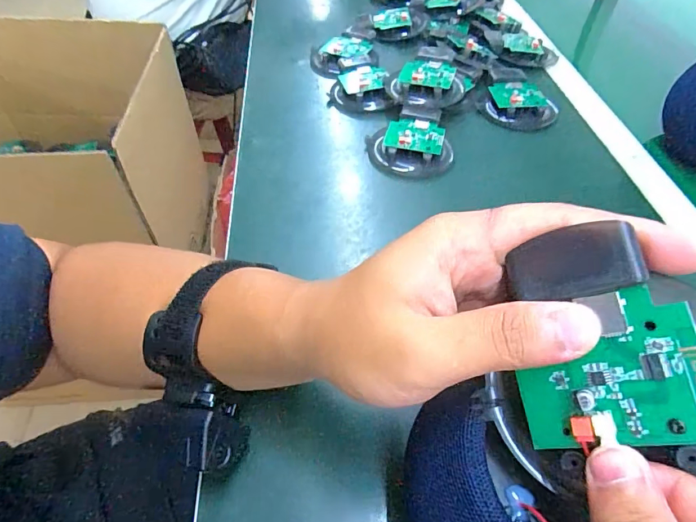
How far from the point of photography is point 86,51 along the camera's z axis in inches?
31.76

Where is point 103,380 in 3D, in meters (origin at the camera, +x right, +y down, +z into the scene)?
(-0.162, 0.079, 0.288)

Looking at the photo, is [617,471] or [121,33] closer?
[617,471]

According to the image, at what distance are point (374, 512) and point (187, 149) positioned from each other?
0.95 m

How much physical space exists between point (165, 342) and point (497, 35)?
1.982 feet

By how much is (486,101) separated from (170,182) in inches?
31.23

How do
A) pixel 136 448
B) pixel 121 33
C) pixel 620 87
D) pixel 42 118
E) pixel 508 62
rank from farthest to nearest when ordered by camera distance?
1. pixel 620 87
2. pixel 42 118
3. pixel 121 33
4. pixel 508 62
5. pixel 136 448

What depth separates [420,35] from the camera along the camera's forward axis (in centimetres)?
63.3

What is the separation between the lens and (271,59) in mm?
630

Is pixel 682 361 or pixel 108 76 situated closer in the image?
pixel 682 361

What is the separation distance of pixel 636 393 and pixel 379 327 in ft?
0.30

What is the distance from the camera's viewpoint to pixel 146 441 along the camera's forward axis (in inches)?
15.74

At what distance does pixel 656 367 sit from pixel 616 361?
1.2cm

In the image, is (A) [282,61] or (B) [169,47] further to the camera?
(B) [169,47]

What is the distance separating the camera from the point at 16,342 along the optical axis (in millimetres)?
292

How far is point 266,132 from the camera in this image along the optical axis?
50.0 cm

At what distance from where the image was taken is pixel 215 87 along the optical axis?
943mm

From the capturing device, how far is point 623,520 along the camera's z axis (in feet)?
0.42

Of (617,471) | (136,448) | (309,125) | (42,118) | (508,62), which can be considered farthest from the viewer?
(42,118)

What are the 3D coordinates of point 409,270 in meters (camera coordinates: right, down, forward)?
(0.024, 0.004, 0.171)

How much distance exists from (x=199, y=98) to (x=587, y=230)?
99.1 centimetres

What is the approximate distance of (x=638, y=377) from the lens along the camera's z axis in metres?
0.15

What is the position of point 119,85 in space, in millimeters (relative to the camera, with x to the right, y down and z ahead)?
(-450, -346, 865)
